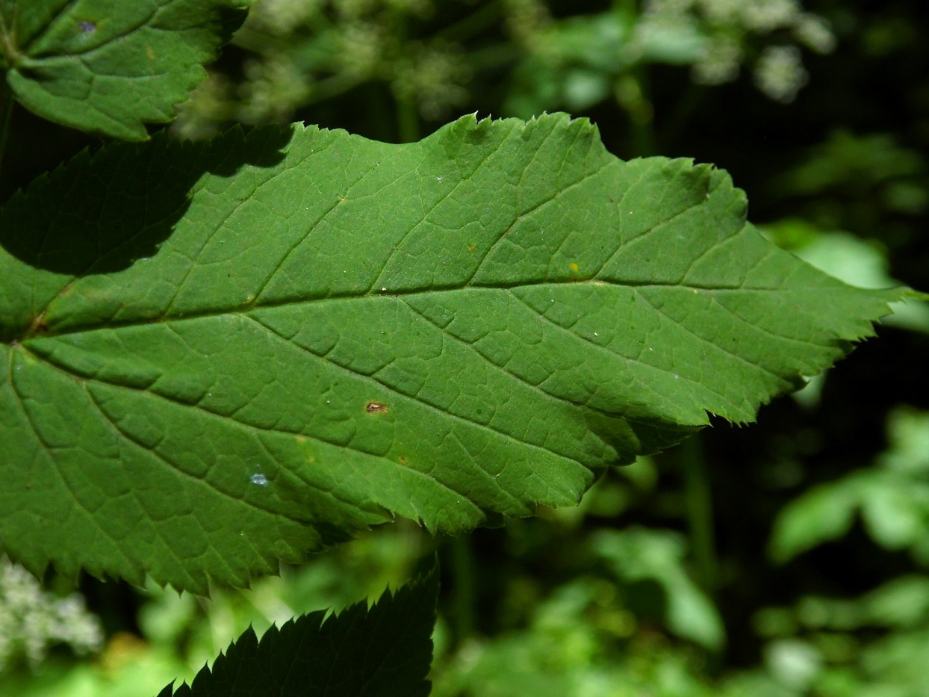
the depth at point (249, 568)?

144 mm or so.

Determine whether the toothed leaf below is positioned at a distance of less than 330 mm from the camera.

Yes

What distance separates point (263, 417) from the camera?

The depth is 146 mm.

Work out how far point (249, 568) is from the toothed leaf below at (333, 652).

About 15 mm, straight-line.

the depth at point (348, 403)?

About 146 mm from the camera.

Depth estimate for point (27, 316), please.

It's about 151 mm away.

